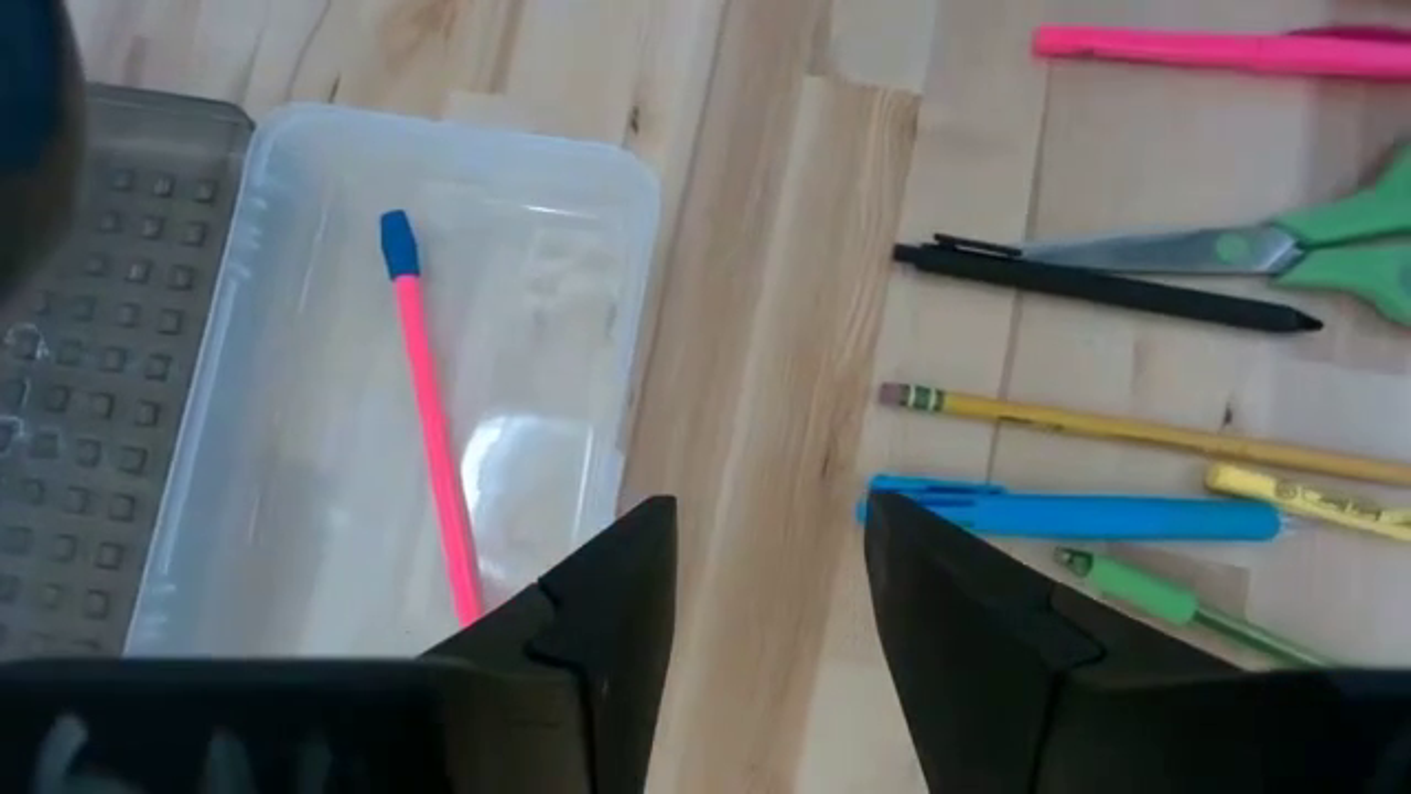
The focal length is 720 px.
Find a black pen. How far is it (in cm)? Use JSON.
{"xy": [957, 256], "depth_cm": 24.9}
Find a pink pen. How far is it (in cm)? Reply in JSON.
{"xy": [1319, 54], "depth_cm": 24.7}
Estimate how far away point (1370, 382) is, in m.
0.241
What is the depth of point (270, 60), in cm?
27.6
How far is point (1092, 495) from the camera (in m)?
0.240
